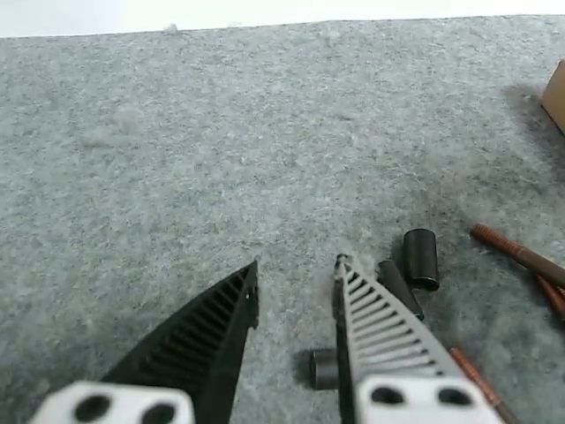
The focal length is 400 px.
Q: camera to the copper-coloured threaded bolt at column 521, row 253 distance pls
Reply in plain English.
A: The camera sees the copper-coloured threaded bolt at column 521, row 253 at a depth of 225 millimetres.
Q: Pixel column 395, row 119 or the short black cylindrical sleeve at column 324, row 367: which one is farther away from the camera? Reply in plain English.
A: Measured from the camera, the farther of pixel column 395, row 119 and the short black cylindrical sleeve at column 324, row 367 is pixel column 395, row 119.
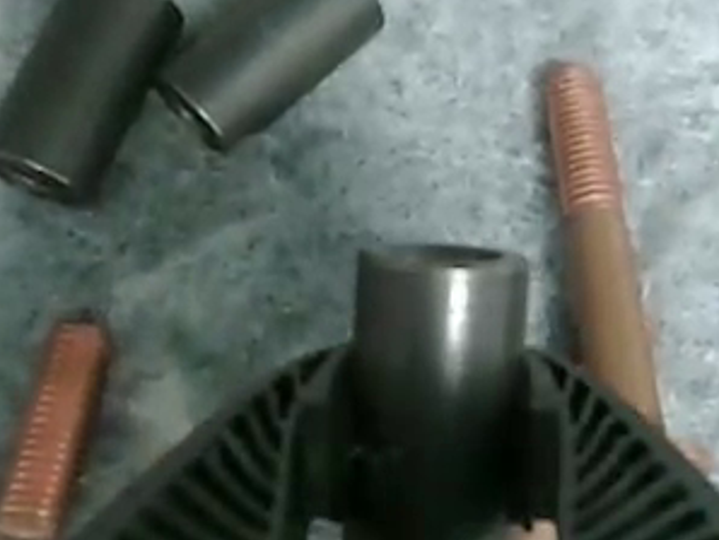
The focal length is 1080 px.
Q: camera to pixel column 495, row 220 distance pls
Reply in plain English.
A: The camera sees pixel column 495, row 220 at a depth of 171 millimetres.
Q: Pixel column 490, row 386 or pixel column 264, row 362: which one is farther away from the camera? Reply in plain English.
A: Measured from the camera, the farther of pixel column 490, row 386 and pixel column 264, row 362 is pixel column 264, row 362.
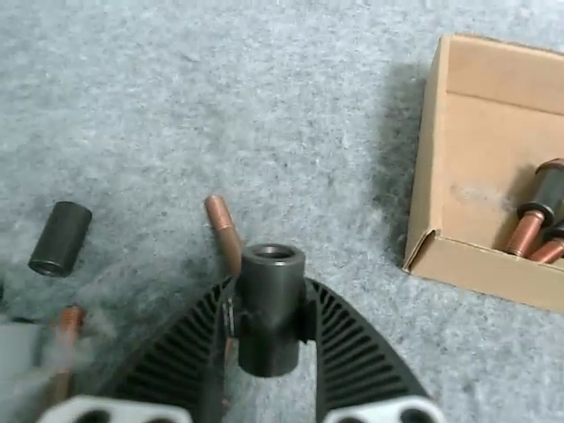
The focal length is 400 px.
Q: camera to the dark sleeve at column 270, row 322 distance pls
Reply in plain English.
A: The camera sees the dark sleeve at column 270, row 322 at a depth of 116 millimetres.
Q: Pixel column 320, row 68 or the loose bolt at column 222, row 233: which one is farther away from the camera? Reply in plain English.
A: Measured from the camera, the farther of pixel column 320, row 68 and the loose bolt at column 222, row 233 is pixel column 320, row 68.
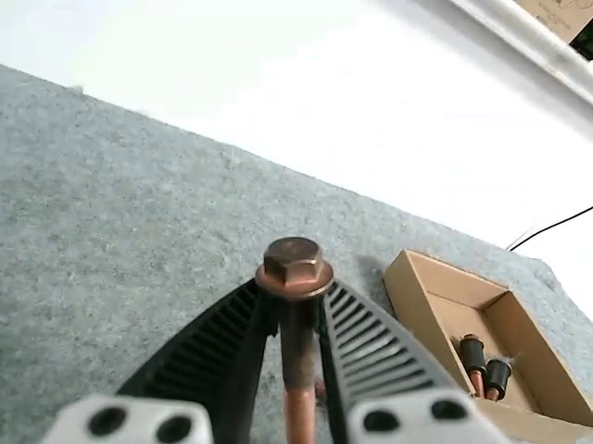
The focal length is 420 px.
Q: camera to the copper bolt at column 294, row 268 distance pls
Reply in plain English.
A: The camera sees the copper bolt at column 294, row 268 at a depth of 108 millimetres.
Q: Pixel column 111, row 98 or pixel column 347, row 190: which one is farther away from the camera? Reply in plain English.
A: Measured from the camera, the farther of pixel column 111, row 98 and pixel column 347, row 190 is pixel column 347, row 190.
